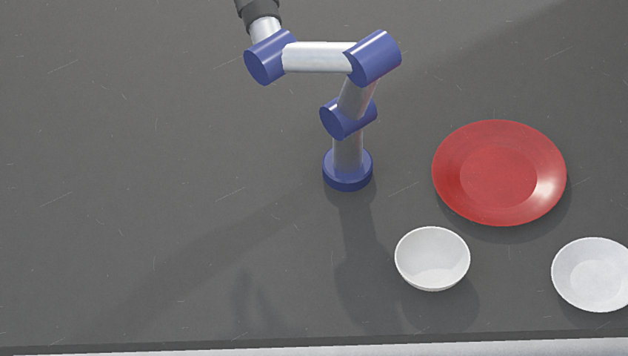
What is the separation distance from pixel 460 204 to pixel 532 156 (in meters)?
0.184

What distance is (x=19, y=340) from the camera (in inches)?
150.86

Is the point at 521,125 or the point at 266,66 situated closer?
the point at 266,66

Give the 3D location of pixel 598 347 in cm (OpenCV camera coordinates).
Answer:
(61.3, 36.5, 465.6)

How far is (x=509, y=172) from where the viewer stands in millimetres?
4051

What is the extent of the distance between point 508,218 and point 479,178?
11.2 cm

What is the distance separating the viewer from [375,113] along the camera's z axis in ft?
12.817

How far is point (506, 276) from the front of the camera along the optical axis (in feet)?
12.832

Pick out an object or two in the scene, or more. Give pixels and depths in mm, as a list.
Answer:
- plate (498, 173): 4050 mm

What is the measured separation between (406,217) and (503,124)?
280 millimetres

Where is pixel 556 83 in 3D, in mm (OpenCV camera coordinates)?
(471, -183, 4188)

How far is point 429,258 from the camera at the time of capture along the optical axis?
3.931 metres

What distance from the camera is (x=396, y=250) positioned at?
3.889 metres

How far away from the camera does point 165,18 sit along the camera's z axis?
4.294 m

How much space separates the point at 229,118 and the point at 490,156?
50.6cm

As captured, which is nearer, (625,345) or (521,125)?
(521,125)

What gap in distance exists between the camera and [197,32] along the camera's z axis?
4.272 meters
